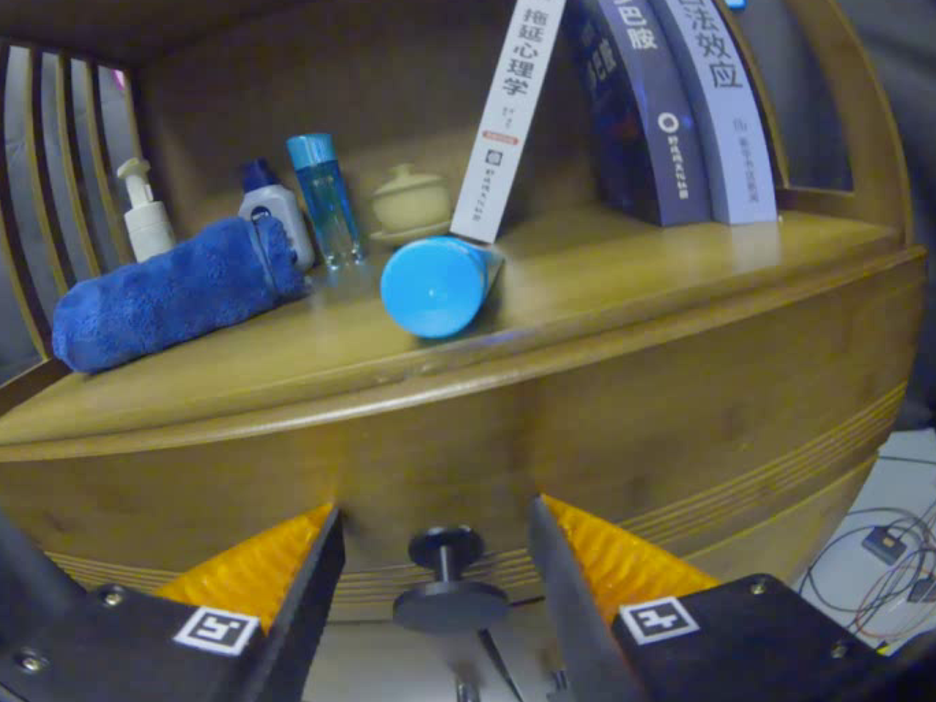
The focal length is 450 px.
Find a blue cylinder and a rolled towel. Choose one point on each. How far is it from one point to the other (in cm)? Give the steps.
Blue cylinder: pixel (435, 288), depth ≈ 13.9 cm
Rolled towel: pixel (174, 292), depth ≈ 23.1 cm
Gap in the image plane ≈ 15.5 cm
Depth gap = 23.1 − 13.9 = 9.2 cm
Total distance = √(gap in the image plane² + depth gap²) = √(15.5² + 9.2²) = 18.0 cm
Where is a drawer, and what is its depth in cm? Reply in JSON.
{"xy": [508, 429], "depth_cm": 13.6}
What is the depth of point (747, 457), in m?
0.15
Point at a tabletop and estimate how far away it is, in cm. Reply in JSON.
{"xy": [645, 273], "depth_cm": 16.3}
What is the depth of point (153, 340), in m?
0.23
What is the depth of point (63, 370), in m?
0.25
